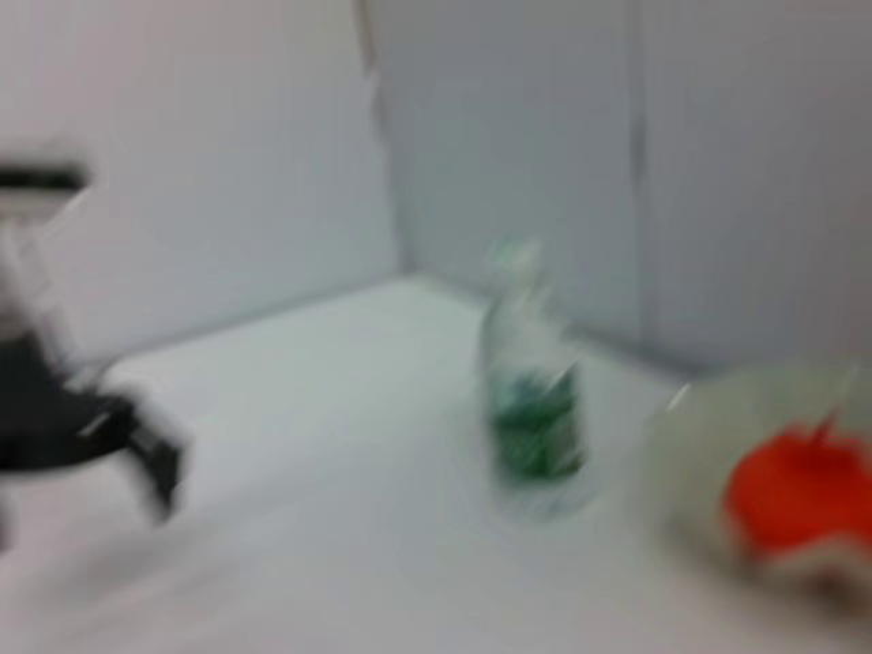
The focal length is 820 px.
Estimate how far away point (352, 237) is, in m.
0.976
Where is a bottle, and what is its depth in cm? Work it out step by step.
Position in the image: (527, 360)
Endpoints: (512, 241), (547, 515)
Size in pixels = sqrt((547 - 512)^2 + (515 - 241)^2) = 276 px
Actual size ≈ 17.4 cm
Distance from the camera = focal length * actual size / size in pixels = 820 * 17.4 / 276 = 51.7 cm
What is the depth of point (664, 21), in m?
0.586
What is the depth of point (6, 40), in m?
0.735
